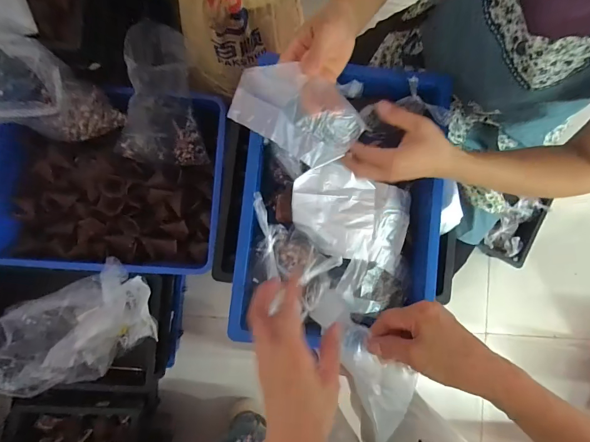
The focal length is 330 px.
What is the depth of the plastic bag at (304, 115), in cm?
38.4
